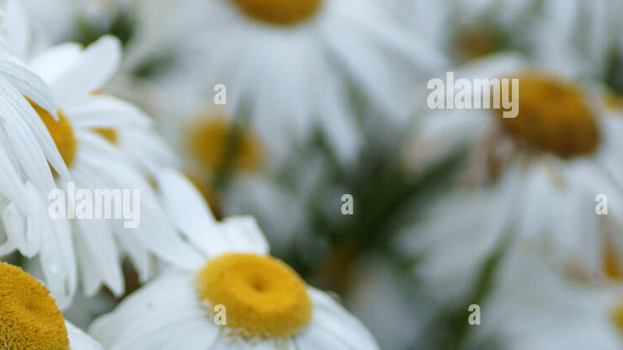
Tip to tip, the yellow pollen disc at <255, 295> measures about 0.03 m.
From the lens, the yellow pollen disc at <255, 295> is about 0.33 m away.
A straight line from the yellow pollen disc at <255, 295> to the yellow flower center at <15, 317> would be 0.06 m long.
